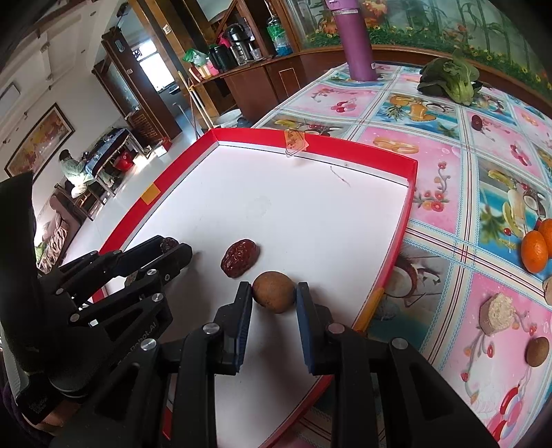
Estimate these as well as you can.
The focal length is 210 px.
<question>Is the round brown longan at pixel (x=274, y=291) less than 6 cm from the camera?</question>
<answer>Nope.</answer>
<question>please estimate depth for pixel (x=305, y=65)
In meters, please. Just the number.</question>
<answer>1.045</answer>
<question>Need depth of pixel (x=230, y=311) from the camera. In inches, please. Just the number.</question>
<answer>3.7</answer>
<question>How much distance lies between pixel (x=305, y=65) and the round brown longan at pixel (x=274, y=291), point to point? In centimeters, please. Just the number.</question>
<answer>146.1</answer>
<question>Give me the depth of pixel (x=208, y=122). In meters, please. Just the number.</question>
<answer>1.829</answer>
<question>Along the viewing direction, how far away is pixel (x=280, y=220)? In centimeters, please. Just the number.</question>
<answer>17.2</answer>
